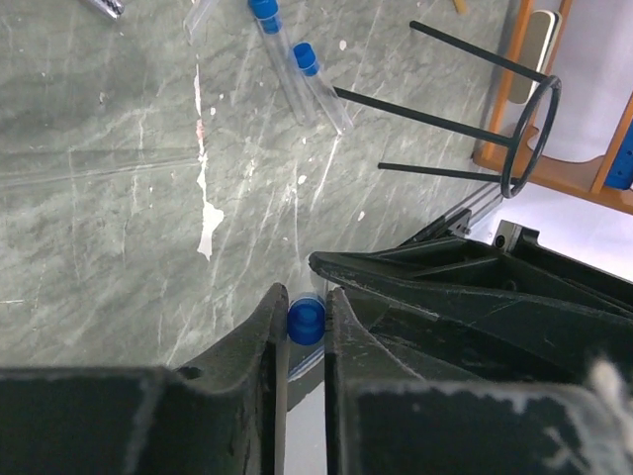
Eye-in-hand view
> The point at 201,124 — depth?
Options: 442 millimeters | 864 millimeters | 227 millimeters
227 millimeters
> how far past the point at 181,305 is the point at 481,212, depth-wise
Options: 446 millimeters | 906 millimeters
446 millimeters
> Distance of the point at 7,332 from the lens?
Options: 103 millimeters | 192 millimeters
192 millimeters
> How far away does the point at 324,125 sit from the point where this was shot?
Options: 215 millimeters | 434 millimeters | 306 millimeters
306 millimeters
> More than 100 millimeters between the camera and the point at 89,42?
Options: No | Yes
Yes
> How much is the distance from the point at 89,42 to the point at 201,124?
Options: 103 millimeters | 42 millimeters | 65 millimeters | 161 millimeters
65 millimeters
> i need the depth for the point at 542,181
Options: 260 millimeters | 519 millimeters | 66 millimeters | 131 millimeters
519 millimeters
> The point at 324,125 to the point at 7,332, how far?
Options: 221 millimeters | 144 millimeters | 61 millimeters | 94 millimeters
221 millimeters
